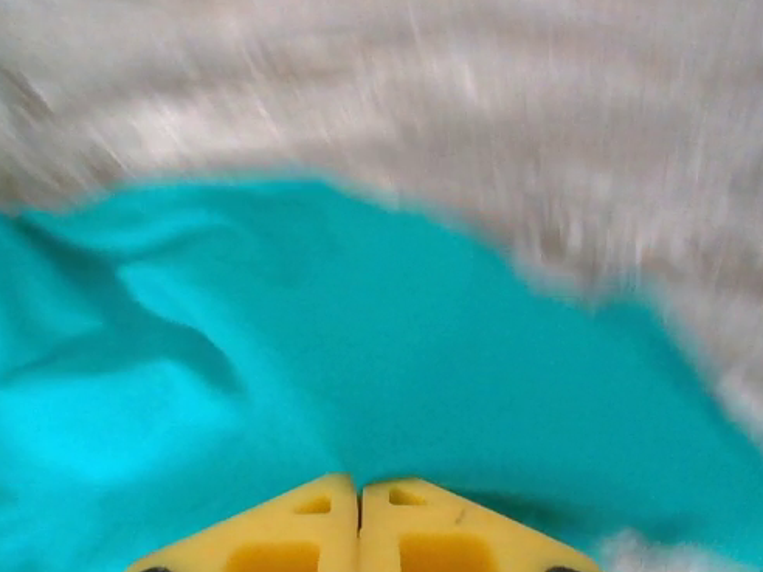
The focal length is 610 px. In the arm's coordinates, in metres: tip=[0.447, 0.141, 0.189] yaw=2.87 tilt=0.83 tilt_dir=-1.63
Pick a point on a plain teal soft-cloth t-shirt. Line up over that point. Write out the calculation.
Plain teal soft-cloth t-shirt: pixel (100, 377)
Spot straight below the gripper: (454, 502)
Gap right in the picture ~ -0.142 m
Gap up in the picture ~ 0.053 m
Picture right, in the arm's axes = (cos(yaw), sin(yaw)) = (cos(2.87), sin(2.87)) = (-0.963, 0.268)
Picture up, in the arm's axes = (-sin(yaw), cos(yaw)) = (-0.268, -0.963)
Move = gap right * picture right + gap up * picture up = -0.142 * (-0.963, 0.268) + 0.053 * (-0.268, -0.963) = (0.123, -0.089) m
Goal = tip + move = (0.447, 0.141) + (0.123, -0.089) = (0.570, 0.052) m
Length of the move = sqrt(0.123**2 + (-0.089)**2) = 0.152 m
Lined up before moving (within 0.02 m)? 0.152 >= 0.02, so no
